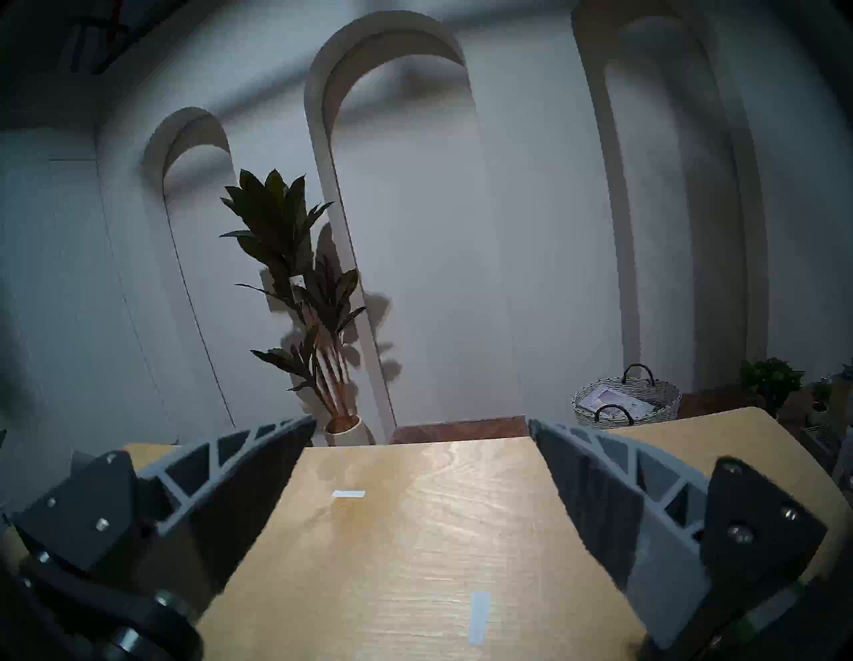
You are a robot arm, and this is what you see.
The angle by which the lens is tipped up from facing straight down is 76°.
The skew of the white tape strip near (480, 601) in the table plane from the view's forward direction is 14°.
